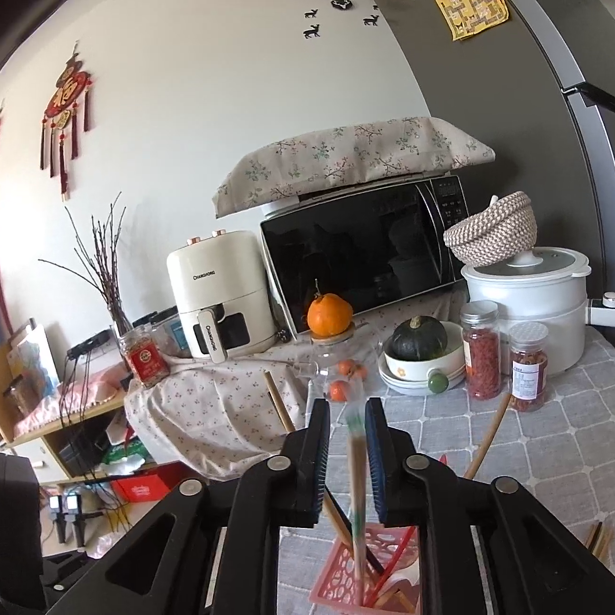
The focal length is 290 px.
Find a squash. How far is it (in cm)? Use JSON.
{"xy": [418, 338], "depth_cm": 47.4}
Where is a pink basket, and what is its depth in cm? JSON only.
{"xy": [340, 564], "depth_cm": 16.6}
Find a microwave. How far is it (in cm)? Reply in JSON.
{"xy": [369, 244], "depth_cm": 57.3}
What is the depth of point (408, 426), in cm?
41.9
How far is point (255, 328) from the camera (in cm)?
64.2
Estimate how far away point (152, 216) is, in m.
0.724
